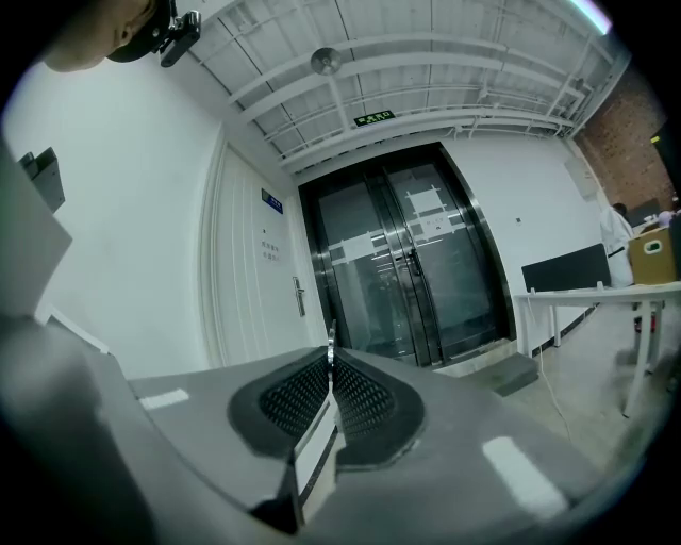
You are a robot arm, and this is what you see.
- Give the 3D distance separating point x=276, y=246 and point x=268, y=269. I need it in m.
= 0.241
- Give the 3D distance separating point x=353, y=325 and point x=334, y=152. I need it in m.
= 1.913
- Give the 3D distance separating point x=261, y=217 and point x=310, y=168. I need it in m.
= 1.321
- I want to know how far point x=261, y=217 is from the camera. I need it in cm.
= 108.5
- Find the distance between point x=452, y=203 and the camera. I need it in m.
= 1.515
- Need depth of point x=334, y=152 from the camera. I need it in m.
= 1.594
